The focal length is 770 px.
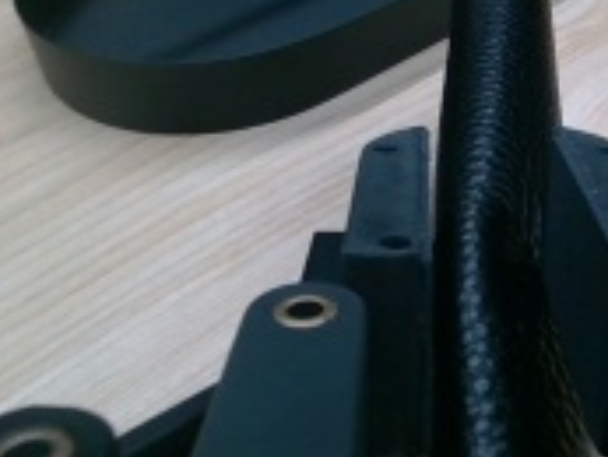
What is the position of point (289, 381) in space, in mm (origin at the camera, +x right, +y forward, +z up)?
(-1, 65, -12)

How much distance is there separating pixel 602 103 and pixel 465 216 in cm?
17.5

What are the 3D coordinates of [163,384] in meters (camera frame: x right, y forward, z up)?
(-0.035, 0.209, -0.040)

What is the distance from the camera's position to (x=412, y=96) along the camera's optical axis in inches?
11.06

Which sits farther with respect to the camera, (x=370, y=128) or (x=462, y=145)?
(x=370, y=128)

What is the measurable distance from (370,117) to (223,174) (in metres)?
0.06

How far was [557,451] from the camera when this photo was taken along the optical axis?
3.47 inches

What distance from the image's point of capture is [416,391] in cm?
8.3

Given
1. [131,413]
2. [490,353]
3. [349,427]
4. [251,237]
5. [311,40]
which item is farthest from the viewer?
[311,40]

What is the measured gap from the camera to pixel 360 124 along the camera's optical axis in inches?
10.77

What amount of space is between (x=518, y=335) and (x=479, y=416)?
0.040 ft

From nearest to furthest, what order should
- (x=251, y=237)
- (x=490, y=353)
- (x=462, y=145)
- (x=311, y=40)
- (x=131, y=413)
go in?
(x=490, y=353), (x=462, y=145), (x=131, y=413), (x=251, y=237), (x=311, y=40)

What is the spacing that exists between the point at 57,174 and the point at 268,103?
7.5cm

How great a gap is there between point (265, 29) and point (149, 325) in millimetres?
150

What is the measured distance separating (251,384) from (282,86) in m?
0.22

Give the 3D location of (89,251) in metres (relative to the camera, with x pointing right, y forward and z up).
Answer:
(-0.064, 0.246, -0.006)

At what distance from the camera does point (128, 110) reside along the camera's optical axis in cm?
27.8

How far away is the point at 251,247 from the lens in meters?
0.24

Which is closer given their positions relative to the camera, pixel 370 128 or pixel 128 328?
pixel 128 328

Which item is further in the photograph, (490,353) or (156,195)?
(156,195)

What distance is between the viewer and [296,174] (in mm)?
259

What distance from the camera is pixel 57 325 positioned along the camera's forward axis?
22.7 centimetres

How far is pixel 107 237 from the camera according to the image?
0.819 feet
